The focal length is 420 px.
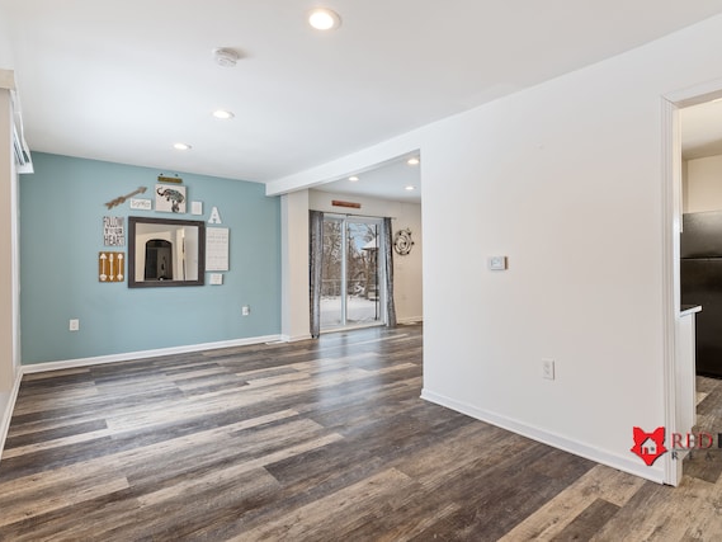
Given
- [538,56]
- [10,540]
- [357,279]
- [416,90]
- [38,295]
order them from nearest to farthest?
[10,540]
[538,56]
[416,90]
[38,295]
[357,279]

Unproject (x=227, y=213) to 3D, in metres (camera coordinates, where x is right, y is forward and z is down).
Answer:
(-1.83, 5.81, -0.79)

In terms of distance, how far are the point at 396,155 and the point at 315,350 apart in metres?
2.92

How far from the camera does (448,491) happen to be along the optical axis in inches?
81.2

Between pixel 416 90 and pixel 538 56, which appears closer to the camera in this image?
pixel 538 56

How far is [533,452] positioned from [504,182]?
1741mm

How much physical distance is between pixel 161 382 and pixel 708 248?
559cm

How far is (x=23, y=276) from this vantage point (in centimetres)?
450

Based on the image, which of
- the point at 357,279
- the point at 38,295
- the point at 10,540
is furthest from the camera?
the point at 357,279

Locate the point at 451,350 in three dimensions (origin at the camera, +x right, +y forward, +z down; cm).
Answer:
(71, 323, 63)

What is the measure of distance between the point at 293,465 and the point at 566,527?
142 centimetres

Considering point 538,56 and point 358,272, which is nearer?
point 538,56

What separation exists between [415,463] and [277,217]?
4.65 m

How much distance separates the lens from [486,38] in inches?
84.7

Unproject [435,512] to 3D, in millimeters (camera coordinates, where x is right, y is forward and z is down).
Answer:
(346, 1897, 1110)

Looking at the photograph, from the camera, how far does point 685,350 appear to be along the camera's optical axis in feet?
7.99

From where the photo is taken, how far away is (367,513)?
1.91 meters

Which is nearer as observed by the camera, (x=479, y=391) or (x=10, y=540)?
(x=10, y=540)

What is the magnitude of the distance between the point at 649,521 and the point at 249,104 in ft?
11.2

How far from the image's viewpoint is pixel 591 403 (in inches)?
93.6

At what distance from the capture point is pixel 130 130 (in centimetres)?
376

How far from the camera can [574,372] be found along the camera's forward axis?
246 cm

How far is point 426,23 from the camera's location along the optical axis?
80.4 inches
